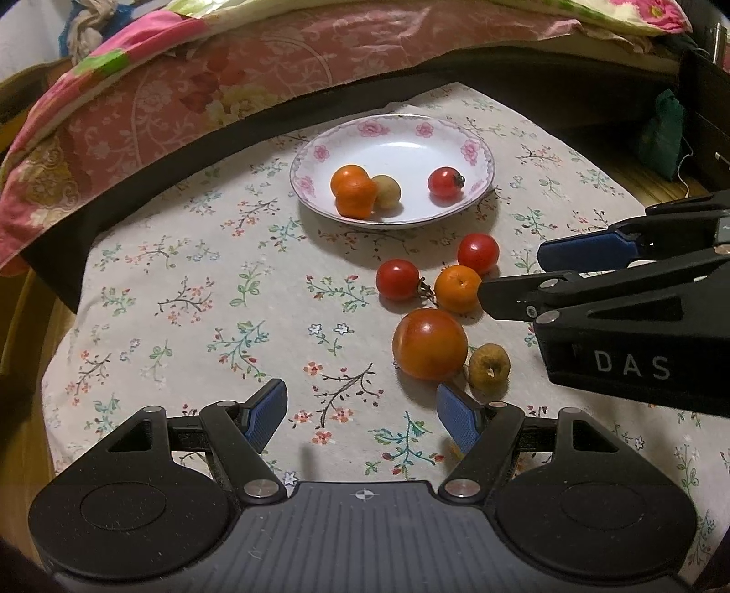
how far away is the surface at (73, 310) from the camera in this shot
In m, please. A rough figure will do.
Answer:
0.37 m, roughly.
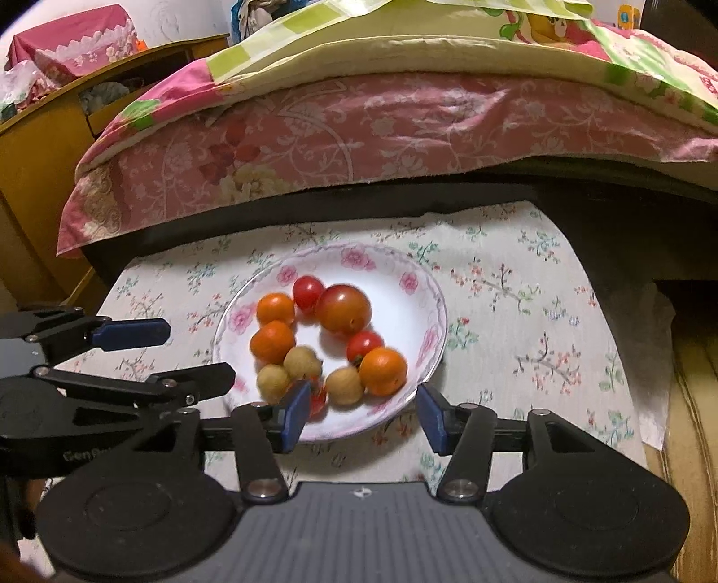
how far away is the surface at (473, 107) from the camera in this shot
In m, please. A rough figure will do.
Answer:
0.27 m, roughly.
